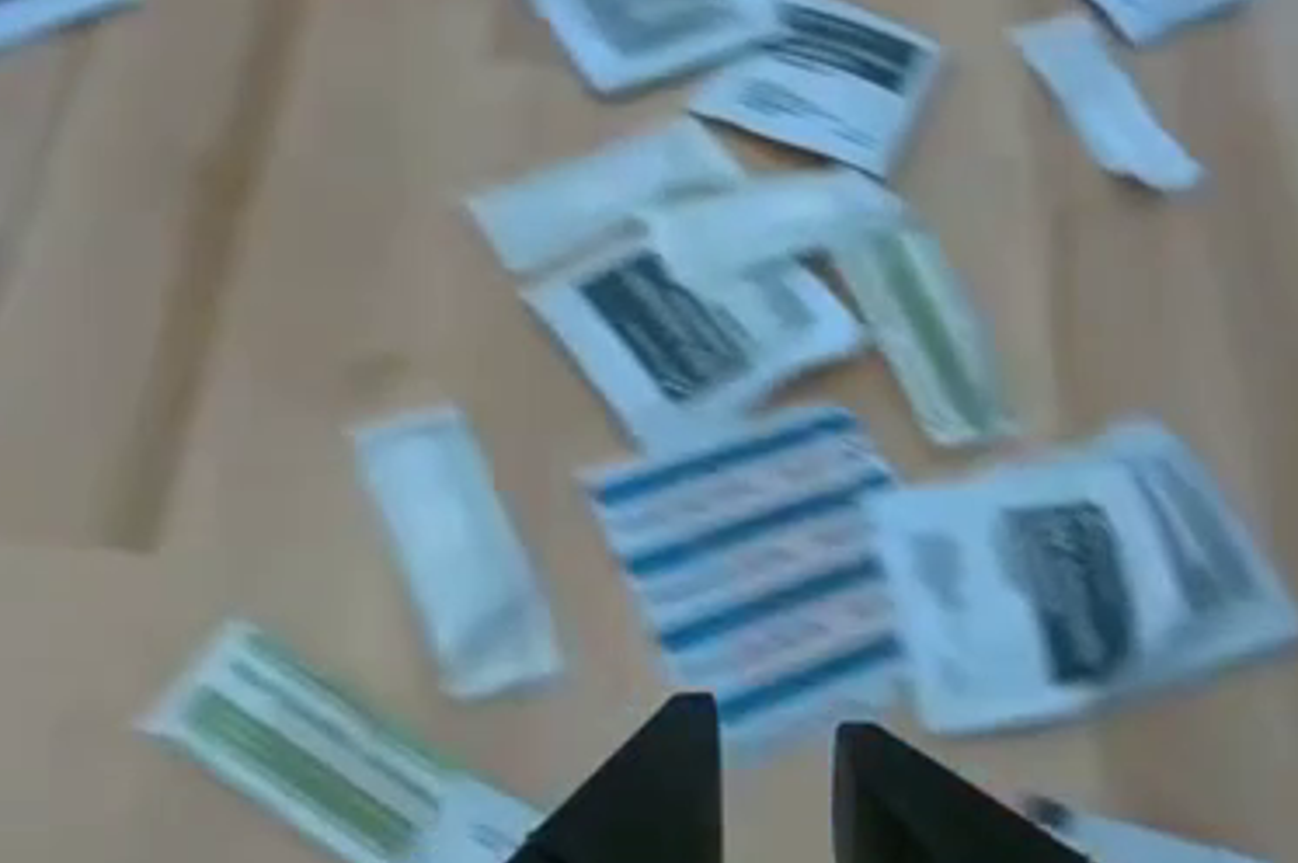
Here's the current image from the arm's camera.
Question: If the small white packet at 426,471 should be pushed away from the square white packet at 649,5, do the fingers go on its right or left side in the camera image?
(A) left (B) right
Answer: (B) right

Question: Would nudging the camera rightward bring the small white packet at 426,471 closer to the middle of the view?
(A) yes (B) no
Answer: (B) no

